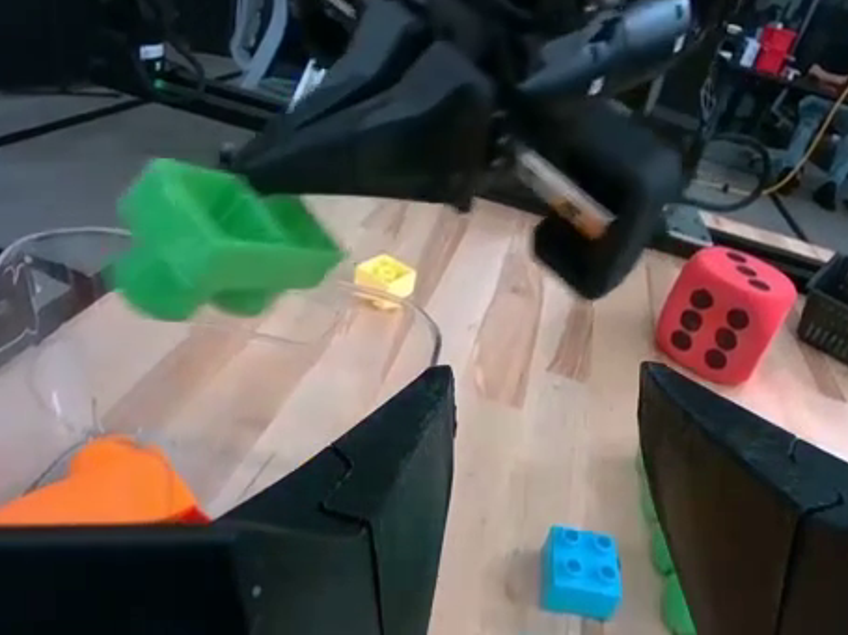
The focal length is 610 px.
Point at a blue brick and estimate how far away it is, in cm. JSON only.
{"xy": [584, 580], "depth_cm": 27.4}
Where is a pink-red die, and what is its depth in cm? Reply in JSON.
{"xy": [733, 297], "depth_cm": 43.7}
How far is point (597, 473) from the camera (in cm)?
35.8
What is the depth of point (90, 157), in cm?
233.1
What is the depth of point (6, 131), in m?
2.345
